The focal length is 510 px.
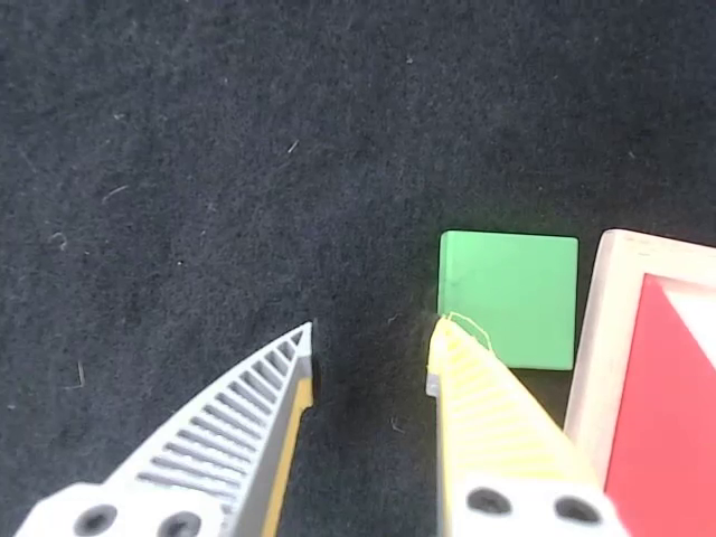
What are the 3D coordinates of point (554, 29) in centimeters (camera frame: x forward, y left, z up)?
(14.1, -5.8, 6.4)

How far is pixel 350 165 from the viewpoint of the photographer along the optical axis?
5.46 inches

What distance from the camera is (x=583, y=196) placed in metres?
0.140

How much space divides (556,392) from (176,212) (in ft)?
0.373

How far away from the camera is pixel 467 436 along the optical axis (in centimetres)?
8.6

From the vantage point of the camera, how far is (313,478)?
13.6cm

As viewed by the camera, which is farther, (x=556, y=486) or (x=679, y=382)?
(x=679, y=382)

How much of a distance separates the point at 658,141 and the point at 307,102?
9.7cm

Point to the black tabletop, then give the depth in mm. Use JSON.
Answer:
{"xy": [169, 135], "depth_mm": 138}

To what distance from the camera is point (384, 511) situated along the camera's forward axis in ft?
0.447

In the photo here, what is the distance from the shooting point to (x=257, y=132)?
0.455 feet

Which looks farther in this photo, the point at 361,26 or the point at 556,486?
the point at 361,26

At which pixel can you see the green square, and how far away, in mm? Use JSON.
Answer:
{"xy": [510, 297], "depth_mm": 131}

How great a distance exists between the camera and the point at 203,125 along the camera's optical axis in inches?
5.45

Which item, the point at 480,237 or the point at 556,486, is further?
the point at 480,237

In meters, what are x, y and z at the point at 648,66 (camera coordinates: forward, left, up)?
(0.141, -0.084, 0.054)

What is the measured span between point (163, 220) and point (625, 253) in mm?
123

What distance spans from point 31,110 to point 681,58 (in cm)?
17.9

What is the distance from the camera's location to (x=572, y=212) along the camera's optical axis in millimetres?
140
